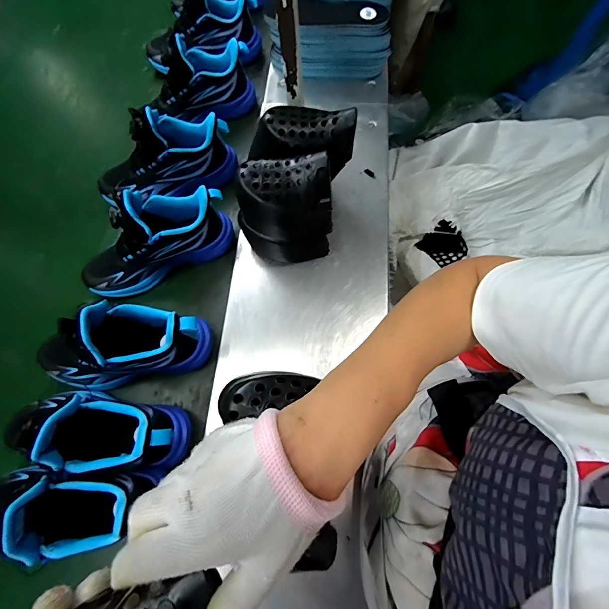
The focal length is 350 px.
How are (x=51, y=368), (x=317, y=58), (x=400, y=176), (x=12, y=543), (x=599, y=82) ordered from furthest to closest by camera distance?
(x=599, y=82), (x=400, y=176), (x=317, y=58), (x=51, y=368), (x=12, y=543)

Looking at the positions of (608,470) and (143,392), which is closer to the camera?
(608,470)

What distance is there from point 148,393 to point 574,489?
0.492 metres

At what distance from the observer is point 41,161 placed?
0.688 metres

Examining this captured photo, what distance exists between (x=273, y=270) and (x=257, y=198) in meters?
0.135

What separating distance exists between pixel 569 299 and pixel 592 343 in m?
0.029

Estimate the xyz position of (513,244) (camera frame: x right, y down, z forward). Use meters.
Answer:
(0.478, -0.136, 0.798)

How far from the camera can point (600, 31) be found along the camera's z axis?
1131 mm

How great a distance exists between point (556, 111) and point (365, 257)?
4.007 ft

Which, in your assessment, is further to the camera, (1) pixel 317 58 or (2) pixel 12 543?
(1) pixel 317 58

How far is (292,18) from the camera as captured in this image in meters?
0.403

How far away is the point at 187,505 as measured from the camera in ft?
0.577

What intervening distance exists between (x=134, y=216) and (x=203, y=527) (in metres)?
0.391

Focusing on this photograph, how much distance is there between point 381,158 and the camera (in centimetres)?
60.2

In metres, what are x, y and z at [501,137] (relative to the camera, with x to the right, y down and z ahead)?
(0.520, -0.440, 0.921)

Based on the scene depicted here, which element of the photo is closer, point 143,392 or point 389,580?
point 389,580

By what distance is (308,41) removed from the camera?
637mm

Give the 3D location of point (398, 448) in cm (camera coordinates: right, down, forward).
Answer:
(10.1, 15.4, 37.5)

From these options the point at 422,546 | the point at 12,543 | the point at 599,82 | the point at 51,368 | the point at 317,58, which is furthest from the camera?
the point at 599,82

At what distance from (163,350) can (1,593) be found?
42.7 cm

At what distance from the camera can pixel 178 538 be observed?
0.560 ft

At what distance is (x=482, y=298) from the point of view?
0.260 meters

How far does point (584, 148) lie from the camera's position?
82.6 cm
